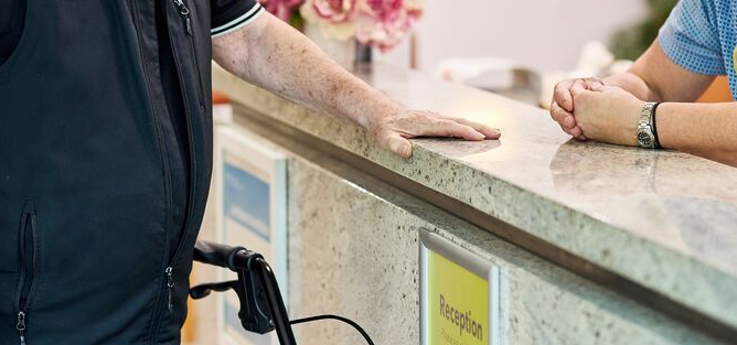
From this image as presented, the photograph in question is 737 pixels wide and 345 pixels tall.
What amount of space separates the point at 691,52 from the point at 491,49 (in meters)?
7.33

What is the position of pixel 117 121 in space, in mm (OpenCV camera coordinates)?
(-341, -69, 2124)

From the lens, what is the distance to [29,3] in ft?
6.79

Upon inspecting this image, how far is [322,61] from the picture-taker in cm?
254

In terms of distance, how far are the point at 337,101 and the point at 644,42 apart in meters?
7.71

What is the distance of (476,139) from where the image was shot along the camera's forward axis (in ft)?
7.60

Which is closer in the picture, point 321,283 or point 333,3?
point 321,283

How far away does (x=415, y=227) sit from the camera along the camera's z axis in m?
2.33

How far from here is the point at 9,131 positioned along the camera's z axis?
6.86 feet

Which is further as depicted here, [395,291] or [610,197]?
[395,291]

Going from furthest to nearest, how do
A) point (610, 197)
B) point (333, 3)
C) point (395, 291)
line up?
point (333, 3) → point (395, 291) → point (610, 197)

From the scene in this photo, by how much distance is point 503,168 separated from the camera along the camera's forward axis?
206cm

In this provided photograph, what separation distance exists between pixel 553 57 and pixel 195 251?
25.6 feet

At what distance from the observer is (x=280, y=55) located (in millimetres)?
2550

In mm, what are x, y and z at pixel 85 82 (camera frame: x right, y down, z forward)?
(-381, -122, 2099)

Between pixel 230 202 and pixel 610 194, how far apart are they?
1.72 meters

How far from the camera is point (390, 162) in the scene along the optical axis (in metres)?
2.39

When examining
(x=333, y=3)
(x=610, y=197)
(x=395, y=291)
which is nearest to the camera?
(x=610, y=197)

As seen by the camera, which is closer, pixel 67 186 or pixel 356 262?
pixel 67 186

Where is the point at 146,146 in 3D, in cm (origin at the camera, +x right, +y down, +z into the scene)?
(-31, -4, 215)

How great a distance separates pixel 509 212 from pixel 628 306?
26 centimetres

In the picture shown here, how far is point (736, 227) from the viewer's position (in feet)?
5.47

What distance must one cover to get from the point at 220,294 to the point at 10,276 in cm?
149
